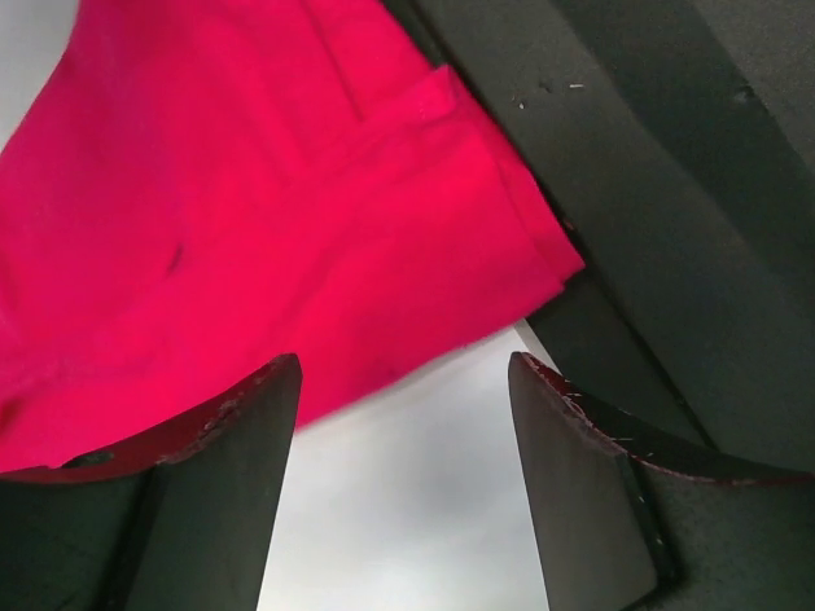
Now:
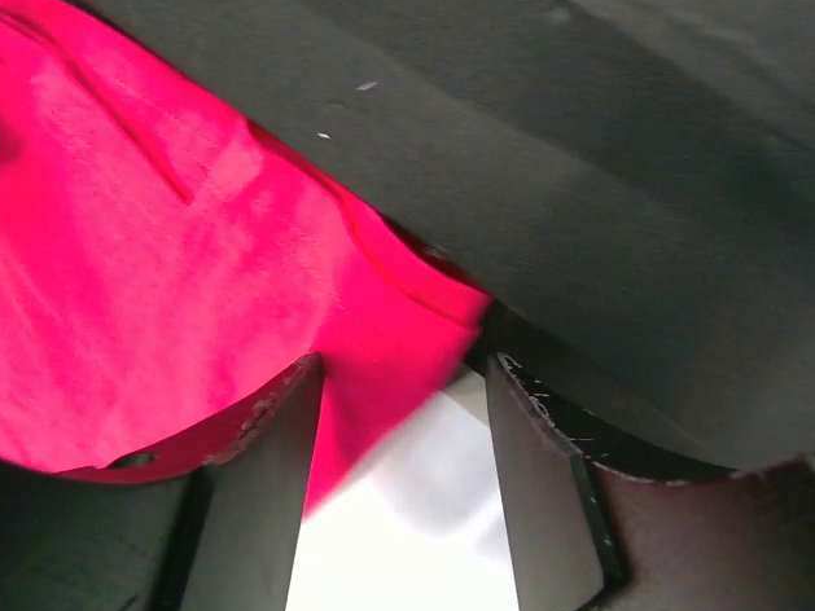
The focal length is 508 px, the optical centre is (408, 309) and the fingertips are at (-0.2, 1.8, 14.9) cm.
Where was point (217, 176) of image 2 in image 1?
[407, 98]
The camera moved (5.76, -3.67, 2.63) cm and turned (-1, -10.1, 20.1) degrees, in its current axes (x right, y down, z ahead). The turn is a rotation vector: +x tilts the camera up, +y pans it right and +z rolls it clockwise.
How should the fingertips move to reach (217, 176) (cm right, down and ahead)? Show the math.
Match in image 1: (407, 98)
Lens distortion: small
Corrected for the turn = (407, 98) rotated by (1, 10.1, -20.1) degrees = (420, 85)
Parallax in x = 420 − 217 = 203 px
Pixels from centre = 420 − 408 = 12 px
Depth = (focal length × move right − pixels from centre × move ahead) / parallax = (508 × 5.76 − 12 × 2.63) / 203 = (2926.08 − 31.56) / 203 = 2894.52 / 203 = 14.3 cm
Right of the camera = (x − centre x) × depth / focal length = (217 − 408) × 14.3 / 508 = -5.4 cm
Down from the camera = (y − centre y) × depth / focal length = (176 − 309) × 14.3 / 508 = -3.7 cm
Offset = (right, down, depth) − fingertips = (-5.4, -3.7, 14.3) − (-0.2, 1.8, 14.9) = (-5.2, -5.5, -0.6) cm
Between the fingers? no
